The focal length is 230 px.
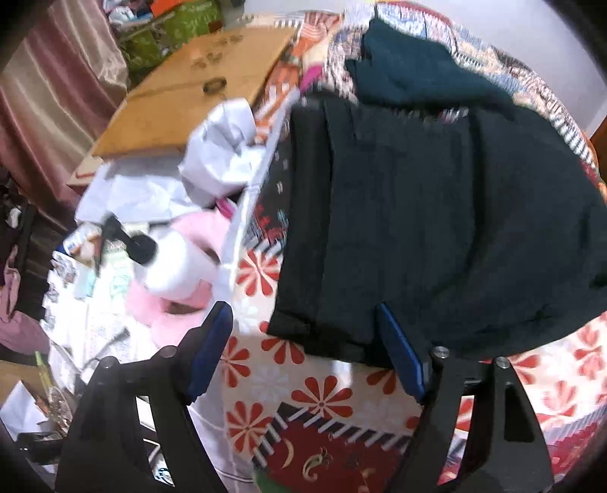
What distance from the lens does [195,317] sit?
24.6cm

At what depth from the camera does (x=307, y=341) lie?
133 mm

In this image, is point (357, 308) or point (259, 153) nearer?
point (357, 308)

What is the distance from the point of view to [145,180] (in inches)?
13.64

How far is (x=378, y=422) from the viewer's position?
95mm

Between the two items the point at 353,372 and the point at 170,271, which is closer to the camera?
the point at 353,372

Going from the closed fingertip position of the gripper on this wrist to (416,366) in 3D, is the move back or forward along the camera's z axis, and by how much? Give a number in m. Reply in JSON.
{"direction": "back", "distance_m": 0.066}

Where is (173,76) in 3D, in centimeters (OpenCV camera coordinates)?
(-28.7, -36.7, 34.7)

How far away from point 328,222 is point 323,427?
0.125 metres

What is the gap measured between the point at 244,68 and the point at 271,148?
0.853 ft

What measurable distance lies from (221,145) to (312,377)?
10.17 inches

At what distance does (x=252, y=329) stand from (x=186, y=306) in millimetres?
171

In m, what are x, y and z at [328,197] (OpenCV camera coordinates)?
(0.015, -0.031, 0.147)

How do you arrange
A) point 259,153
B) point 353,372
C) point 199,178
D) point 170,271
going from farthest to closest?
point 259,153 → point 199,178 → point 170,271 → point 353,372

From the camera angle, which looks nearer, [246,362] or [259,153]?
[246,362]

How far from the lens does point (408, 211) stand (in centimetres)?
14.2

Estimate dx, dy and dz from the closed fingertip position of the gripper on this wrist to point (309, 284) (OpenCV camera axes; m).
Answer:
(0.003, -0.012, 0.003)

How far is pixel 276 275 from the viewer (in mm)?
164

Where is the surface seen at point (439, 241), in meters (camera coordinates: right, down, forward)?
(0.086, -0.003, 0.132)

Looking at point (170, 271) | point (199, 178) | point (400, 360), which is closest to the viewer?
point (400, 360)

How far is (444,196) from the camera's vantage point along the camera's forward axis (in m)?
0.146

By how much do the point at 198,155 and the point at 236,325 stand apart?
0.193m

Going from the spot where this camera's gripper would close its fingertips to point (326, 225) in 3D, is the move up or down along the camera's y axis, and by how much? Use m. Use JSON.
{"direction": "up", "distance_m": 0.047}

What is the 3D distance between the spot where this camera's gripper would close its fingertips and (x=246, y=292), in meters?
0.055

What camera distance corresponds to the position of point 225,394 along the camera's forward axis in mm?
132

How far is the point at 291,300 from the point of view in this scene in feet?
0.443

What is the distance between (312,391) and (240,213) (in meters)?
0.171
